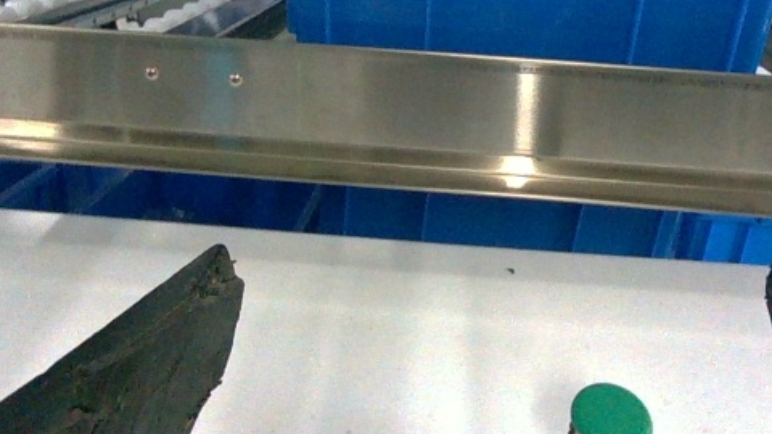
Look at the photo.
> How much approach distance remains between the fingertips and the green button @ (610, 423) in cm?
10.9cm
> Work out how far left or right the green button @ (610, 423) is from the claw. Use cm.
right 6.3cm
